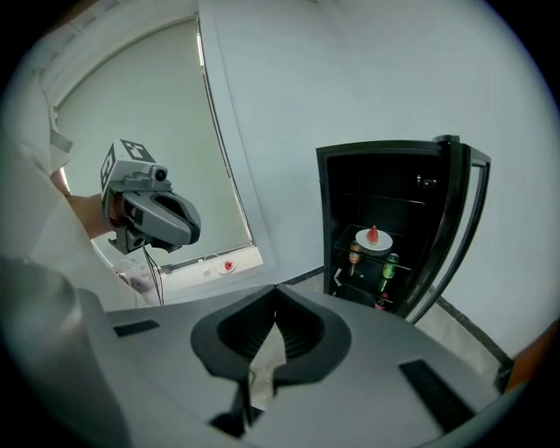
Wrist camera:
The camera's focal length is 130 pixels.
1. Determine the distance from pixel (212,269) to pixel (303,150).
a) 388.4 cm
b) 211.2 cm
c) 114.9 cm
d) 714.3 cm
c)
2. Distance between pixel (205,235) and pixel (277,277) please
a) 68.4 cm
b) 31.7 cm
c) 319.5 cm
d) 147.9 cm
a)
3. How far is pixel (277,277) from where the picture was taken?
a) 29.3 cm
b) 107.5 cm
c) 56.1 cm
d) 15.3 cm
b)
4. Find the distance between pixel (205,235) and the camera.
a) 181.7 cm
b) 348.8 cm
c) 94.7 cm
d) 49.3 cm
c)
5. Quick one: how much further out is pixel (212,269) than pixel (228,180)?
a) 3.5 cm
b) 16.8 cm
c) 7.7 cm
b)
